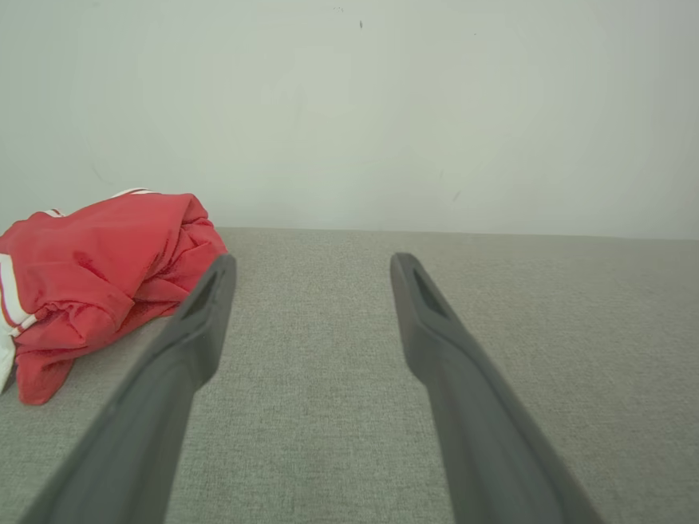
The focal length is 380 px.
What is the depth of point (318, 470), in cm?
20.9
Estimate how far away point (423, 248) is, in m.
0.44
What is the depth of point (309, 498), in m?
0.20
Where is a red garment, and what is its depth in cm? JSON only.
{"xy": [104, 265], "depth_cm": 25.2}
